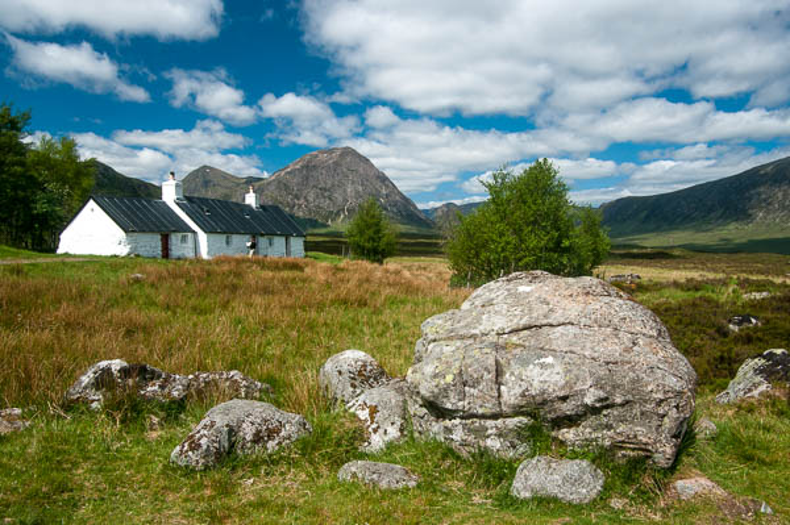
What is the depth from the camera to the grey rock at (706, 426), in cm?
579.7
